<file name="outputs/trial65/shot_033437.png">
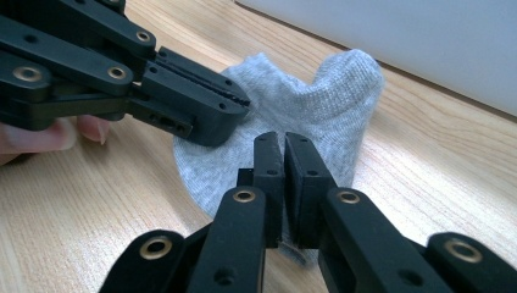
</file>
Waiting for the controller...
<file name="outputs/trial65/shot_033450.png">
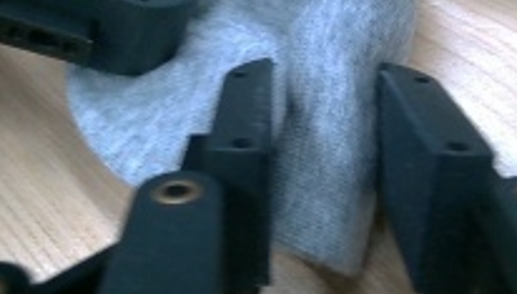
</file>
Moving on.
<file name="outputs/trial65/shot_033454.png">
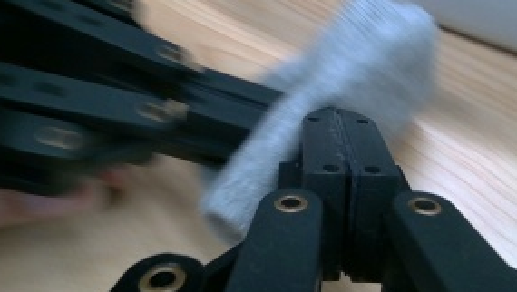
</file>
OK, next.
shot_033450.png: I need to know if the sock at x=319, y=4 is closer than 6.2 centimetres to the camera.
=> No.
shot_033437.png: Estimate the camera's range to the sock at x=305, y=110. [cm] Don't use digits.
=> Nine centimetres.
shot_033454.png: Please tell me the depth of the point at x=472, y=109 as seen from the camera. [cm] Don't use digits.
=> Fourteen centimetres.
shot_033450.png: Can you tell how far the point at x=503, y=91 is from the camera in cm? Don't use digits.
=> Eleven centimetres.
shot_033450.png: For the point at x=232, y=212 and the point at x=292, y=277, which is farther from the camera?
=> The point at x=292, y=277.
